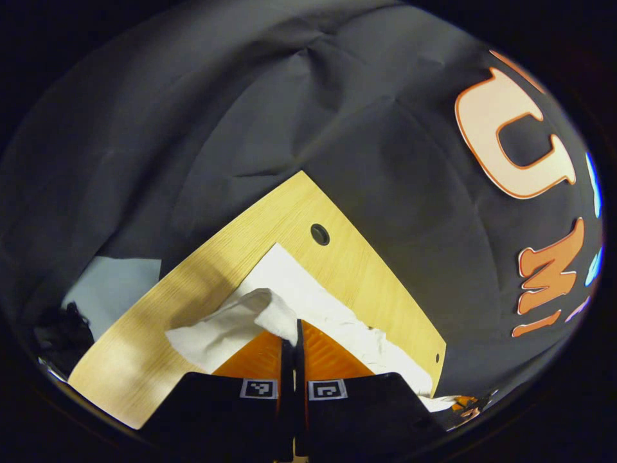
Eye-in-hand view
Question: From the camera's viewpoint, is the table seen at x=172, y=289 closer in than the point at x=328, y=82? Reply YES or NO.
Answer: YES.

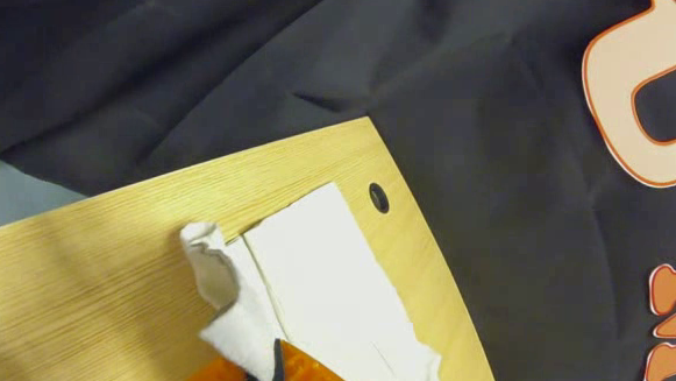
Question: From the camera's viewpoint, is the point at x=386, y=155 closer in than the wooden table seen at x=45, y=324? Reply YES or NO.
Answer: NO.

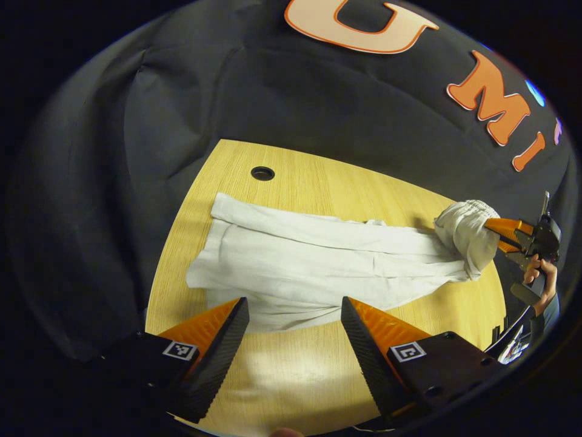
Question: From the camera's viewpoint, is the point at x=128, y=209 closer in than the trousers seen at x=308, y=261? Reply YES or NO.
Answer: NO.

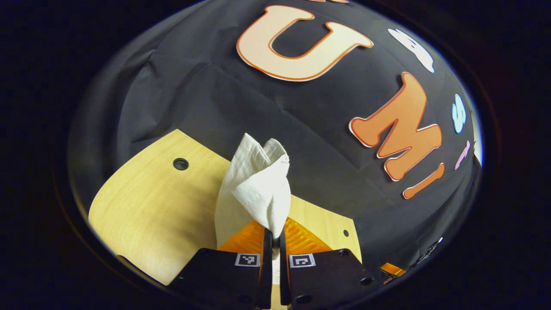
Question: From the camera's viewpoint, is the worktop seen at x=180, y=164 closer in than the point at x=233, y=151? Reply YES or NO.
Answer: YES.

